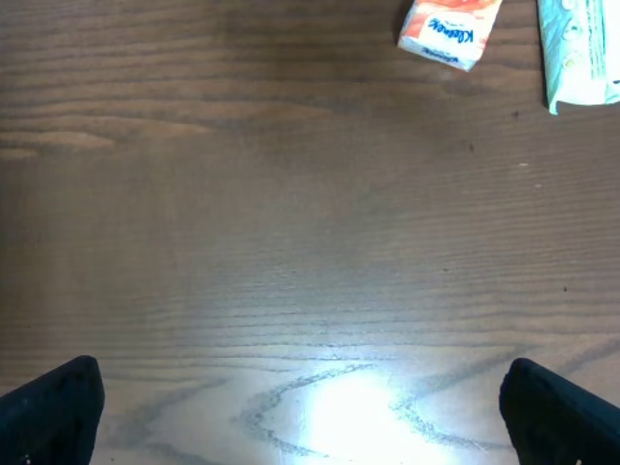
lateral correction for the snack bag near (x=446, y=30): right
the packet near (x=603, y=63) lateral offset from jaws: 198mm right
Fingers up or down in cam image for the packet near (x=603, y=63): up
the snack bag near (x=446, y=30) forward separation from the jaw tips along the gripper's pointing direction: 226mm
